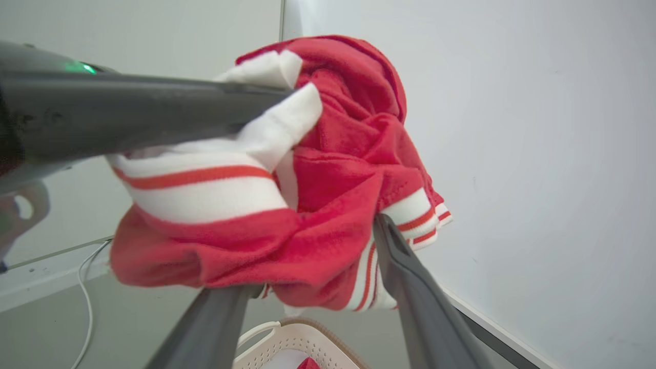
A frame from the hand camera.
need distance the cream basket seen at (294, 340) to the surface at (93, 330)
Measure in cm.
41.2 cm
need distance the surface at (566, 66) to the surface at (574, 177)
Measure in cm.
19.4 cm
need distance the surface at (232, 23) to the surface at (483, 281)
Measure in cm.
91.0 cm
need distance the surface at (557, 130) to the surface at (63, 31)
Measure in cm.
91.6 cm
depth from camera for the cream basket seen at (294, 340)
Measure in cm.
41.8 cm
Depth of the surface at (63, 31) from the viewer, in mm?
421 mm
